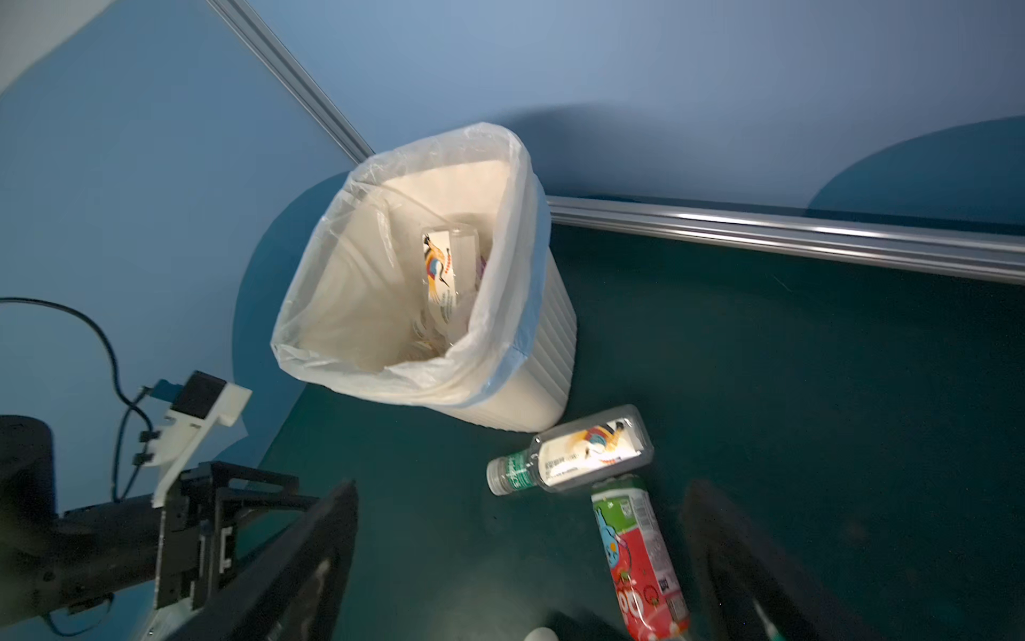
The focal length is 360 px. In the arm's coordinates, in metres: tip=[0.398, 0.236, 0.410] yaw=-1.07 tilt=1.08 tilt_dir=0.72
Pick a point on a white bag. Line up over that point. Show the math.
White bag: pixel (460, 177)
Where the gripper would land: (638, 547)
Gap right in the picture ≈ -0.111 m
Gap up in the picture ≈ 0.314 m
Picture right, in the arm's axes = (cos(yaw), sin(yaw)) = (cos(-1.07), sin(-1.07)) = (0.480, -0.877)
Picture up, in the arm's axes = (-sin(yaw), cos(yaw)) = (0.877, 0.480)
Move = gap right × picture right + gap up × picture up = -0.111 × (0.480, -0.877) + 0.314 × (0.877, 0.480) = (0.222, 0.248) m
Goal = tip + move = (0.398, 0.236) + (0.222, 0.248) = (0.620, 0.484) m
Distance to move = √(0.222² + 0.248²) = 0.333 m
Lined up to begin with (within 0.02 m)? 0.333 ≥ 0.02, so no
